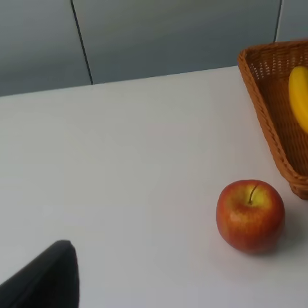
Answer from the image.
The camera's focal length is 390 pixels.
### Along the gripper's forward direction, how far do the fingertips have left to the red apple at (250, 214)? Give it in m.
Looks like 0.258 meters.

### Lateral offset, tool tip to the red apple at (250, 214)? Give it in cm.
6.2 centimeters to the right, approximately.

